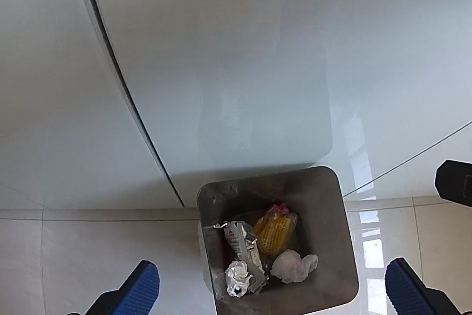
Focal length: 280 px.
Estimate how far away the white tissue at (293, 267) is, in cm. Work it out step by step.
Actual size ≈ 7.0 cm
Edges: (273, 263), (311, 271)
Size in pixels = √((311 - 273)² + (271 - 263)²) = 39 px
Depth = focal length · actual size / size in pixels = 280 · 7.0 / 39 = 50.3 cm
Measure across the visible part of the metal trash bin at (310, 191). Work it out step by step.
Actual size ≈ 19.0 cm
Edges: (207, 258), (349, 232)
Size in pixels = √((349 - 207)² + (258 - 232)²) = 144 px
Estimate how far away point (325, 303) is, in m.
0.354
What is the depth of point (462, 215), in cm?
89.3
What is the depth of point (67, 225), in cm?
61.4
